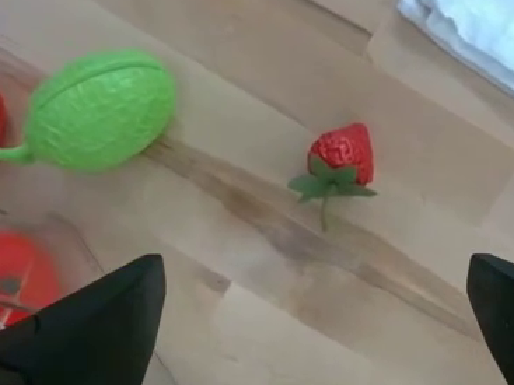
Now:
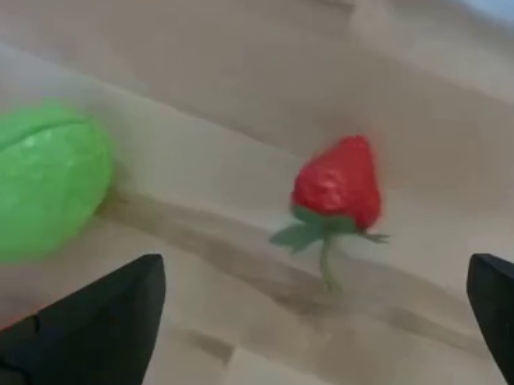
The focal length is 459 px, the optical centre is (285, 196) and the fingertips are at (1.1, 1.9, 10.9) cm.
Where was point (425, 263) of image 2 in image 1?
[393, 231]
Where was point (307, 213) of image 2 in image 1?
[321, 165]
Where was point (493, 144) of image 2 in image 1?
[453, 150]
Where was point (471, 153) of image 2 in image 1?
[437, 153]
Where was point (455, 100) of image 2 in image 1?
[431, 113]
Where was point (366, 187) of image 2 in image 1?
[365, 154]
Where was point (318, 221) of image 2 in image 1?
[327, 173]
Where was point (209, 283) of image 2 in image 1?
[223, 224]
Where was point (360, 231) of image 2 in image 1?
[357, 185]
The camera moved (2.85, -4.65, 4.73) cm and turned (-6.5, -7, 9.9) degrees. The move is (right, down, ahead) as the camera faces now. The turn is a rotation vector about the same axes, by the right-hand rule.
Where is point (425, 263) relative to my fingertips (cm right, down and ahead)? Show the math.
Match in image 1: (393, 231)
Lens distortion: small
With the camera's turn undone = (393, 231) rotated by (6.5, 7, -9.9) degrees = (454, 155)
Shift in y = 155 − 263 = -108 px
Pixels from centre = 155 − 196 = -41 px
Depth = (focal length × move down − pixels from centre × move ahead) / shift = (459 × (-4.65) − (-41) × 4.73) / (-108) = (-2134.35 − (-193.93)) / (-108) = -1940.42 / (-108) = 18.0 cm
Right of the camera = (x − centre x) × depth / focal length = (425 − 285) × 18.0 / 459 = 5.5 cm
Down from the camera = (y − centre y) × depth / focal length = (263 − 196) × 18.0 / 459 = 2.6 cm
From the fingertips = (right, down, depth) − fingertips = (5.5, 2.6, 18.0) − (1.1, 1.9, 10.9) = (4.4, 0.7, 7.1) cm
Is that point where the fingertips would close? no
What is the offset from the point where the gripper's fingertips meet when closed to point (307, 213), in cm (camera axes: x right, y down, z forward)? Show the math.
Match in image 1: (321, 165)
Lens distortion: small
With the camera's turn undone = (321, 165) rotated by (6.5, 7, -9.9) degrees = (368, 100)
Shift in y = 100 − 213 = -113 px
Pixels from centre = 100 − 196 = -96 px
Depth = (focal length × move down − pixels from centre × move ahead) / shift = (459 × (-4.65) − (-96) × 4.73) / (-113) = (-2134.35 − (-454.08)) / (-113) = -1680.27 / (-113) = 14.9 cm
Right of the camera = (x − centre x) × depth / focal length = (307 − 285) × 14.9 / 459 = 0.7 cm
Down from the camera = (y − centre y) × depth / focal length = (213 − 196) × 14.9 / 459 = 0.6 cm
From the fingertips = (right, down, depth) − fingertips = (0.7, 0.6, 14.9) − (1.1, 1.9, 10.9) = (-0.4, -1.3, 4.0) cm
Is that point where the fingertips would close? no
